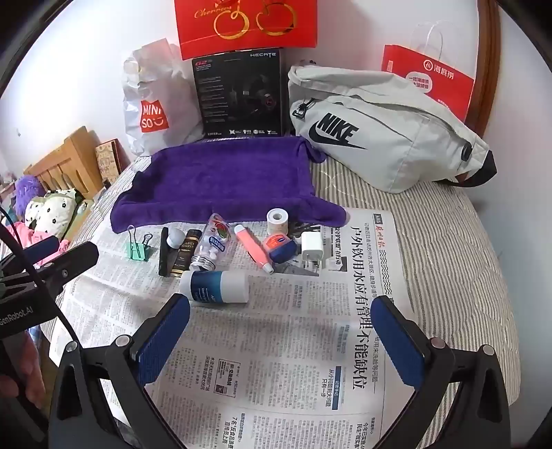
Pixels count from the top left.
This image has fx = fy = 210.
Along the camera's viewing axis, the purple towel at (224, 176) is 15.2 in out.
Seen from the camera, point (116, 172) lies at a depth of 26.7 in.
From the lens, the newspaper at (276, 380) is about 6.8 in away.
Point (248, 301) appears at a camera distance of 9.1 in.
